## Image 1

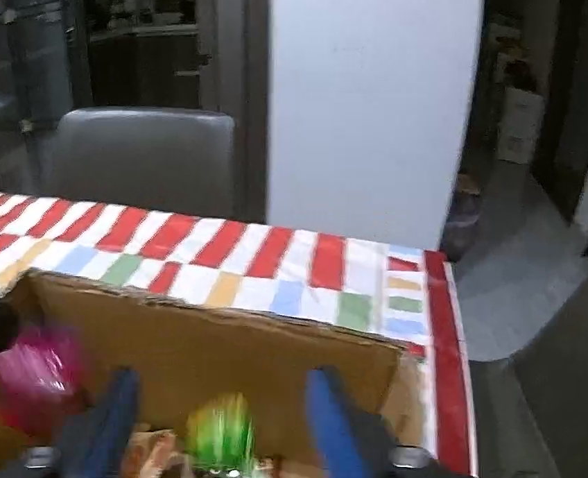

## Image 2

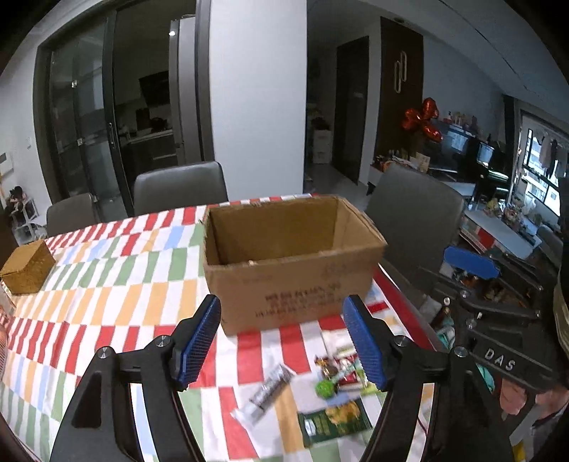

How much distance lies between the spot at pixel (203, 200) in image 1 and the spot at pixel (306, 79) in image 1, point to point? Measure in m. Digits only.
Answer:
0.677
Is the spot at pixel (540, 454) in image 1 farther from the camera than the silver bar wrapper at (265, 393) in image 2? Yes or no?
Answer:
Yes.
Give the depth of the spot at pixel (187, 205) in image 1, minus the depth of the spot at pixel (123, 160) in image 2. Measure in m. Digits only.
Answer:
-0.539
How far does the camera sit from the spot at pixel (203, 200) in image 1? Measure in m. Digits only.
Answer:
0.685
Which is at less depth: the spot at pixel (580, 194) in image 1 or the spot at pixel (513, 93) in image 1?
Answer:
spot at pixel (580, 194) in image 1
